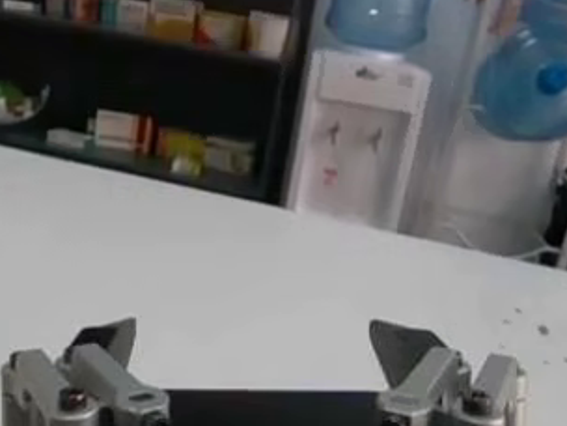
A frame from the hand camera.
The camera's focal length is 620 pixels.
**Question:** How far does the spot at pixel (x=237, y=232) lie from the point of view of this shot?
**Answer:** 0.60 meters

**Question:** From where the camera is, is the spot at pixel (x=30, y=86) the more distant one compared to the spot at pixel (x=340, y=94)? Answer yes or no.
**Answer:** yes

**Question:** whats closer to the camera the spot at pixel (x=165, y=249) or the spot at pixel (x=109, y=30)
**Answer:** the spot at pixel (x=165, y=249)

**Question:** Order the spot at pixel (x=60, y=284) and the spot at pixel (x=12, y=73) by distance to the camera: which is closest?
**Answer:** the spot at pixel (x=60, y=284)

